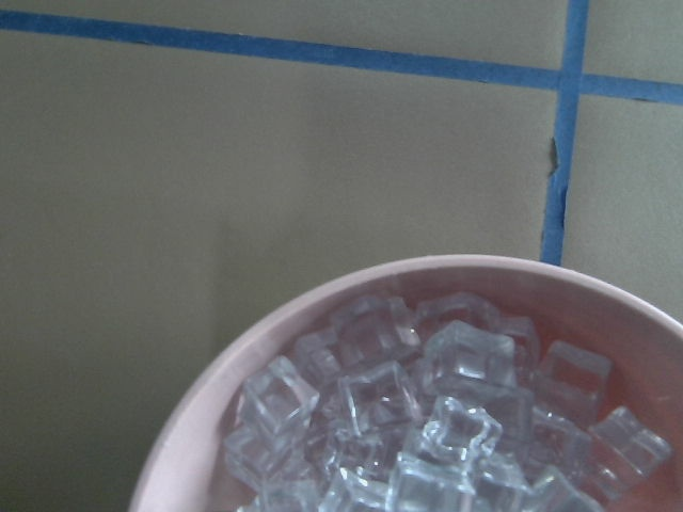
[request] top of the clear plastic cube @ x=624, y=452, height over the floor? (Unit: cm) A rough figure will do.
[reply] 5
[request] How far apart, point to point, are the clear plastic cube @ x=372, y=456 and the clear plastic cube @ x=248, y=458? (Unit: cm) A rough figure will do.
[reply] 5
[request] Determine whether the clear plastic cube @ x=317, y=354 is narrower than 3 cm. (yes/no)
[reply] yes
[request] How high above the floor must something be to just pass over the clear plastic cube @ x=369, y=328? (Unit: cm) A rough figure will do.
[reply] 6
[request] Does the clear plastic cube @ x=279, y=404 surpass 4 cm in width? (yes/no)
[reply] no
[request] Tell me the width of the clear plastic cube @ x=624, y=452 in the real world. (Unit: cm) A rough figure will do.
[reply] 3
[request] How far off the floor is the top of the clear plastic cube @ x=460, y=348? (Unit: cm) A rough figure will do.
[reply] 6
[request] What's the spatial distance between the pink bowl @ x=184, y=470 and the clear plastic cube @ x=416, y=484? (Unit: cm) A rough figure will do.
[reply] 8
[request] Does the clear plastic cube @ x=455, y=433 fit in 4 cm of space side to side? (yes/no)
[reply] yes
